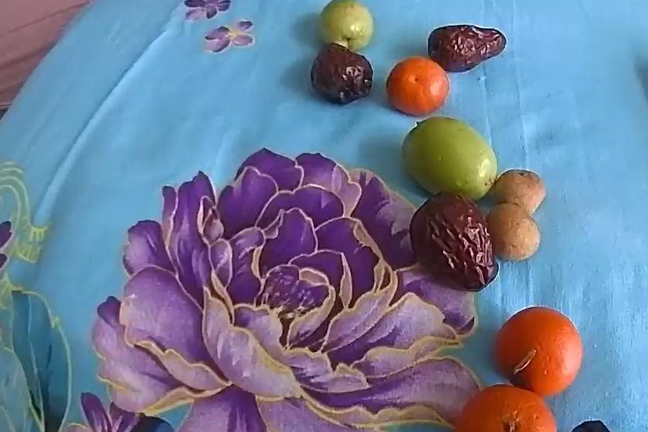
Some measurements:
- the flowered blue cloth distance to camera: 23.0 centimetres
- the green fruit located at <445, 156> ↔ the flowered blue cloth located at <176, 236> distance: 14.2 centimetres
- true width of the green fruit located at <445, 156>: 4.8 centimetres
